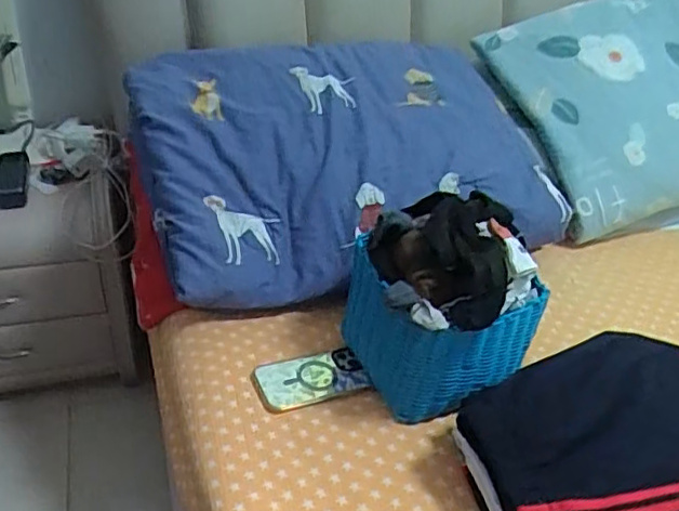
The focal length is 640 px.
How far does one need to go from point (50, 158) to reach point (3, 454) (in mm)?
660

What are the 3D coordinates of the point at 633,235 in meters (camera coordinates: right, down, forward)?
(0.565, -0.039, 1.233)

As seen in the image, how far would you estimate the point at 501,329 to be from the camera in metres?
0.78

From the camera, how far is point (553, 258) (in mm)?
1159

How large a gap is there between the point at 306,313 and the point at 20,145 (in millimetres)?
902

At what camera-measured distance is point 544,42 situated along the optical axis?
51.00 inches

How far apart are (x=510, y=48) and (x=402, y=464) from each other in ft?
2.93

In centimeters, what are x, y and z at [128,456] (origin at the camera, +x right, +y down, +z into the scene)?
(-52.5, 49.8, 159.1)

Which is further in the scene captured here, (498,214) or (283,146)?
(283,146)

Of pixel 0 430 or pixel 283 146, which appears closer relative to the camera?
pixel 283 146

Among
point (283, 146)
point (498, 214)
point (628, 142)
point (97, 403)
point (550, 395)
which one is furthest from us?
point (97, 403)

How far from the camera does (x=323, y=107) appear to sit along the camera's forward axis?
1076 millimetres

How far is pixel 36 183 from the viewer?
1.31 metres

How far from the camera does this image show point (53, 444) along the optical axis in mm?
1454

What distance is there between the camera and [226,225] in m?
0.95

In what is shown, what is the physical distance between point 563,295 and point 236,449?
609 millimetres

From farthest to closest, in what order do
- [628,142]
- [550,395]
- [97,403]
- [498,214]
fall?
[97,403]
[628,142]
[498,214]
[550,395]

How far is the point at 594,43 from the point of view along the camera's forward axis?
4.218ft

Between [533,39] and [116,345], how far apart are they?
1.09 metres

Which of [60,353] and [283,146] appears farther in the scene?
[60,353]

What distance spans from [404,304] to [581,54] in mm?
802

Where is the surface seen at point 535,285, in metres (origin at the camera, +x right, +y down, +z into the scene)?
(0.251, 0.038, 0.820)

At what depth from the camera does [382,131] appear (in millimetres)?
1090
